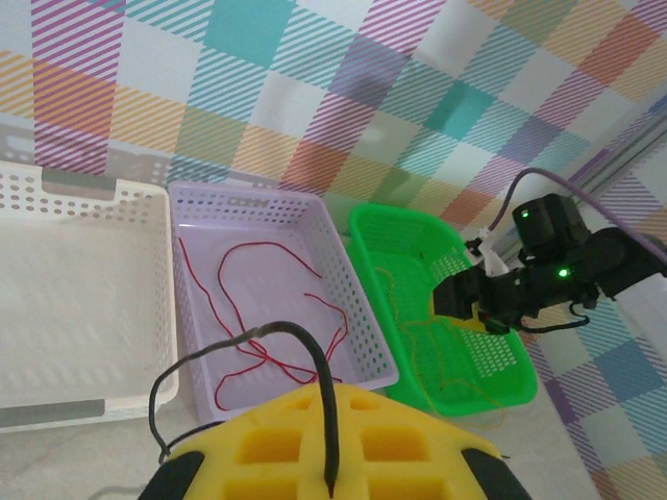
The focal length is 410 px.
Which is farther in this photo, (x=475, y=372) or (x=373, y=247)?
(x=373, y=247)

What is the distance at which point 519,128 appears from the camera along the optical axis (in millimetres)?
702

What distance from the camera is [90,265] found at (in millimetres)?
520

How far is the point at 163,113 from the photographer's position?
559 millimetres

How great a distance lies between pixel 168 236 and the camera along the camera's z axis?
504mm

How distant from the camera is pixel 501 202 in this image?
2.805 feet

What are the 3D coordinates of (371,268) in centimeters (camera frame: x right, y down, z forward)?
(6.7, 2.6, 62.9)

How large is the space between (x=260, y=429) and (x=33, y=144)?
65.0 centimetres

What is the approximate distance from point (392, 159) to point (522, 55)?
244 millimetres

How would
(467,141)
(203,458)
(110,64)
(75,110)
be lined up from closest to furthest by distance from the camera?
1. (203,458)
2. (110,64)
3. (75,110)
4. (467,141)

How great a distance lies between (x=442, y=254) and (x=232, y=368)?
0.479m

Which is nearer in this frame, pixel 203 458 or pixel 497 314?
pixel 203 458

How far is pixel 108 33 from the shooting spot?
0.471 meters

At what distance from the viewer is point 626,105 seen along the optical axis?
708 millimetres

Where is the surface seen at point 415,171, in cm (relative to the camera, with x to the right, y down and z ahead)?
(15.8, -14.4, 73.7)

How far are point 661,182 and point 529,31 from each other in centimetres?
41.4

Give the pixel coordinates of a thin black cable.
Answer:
(293, 330)

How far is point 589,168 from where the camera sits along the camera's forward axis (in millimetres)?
820
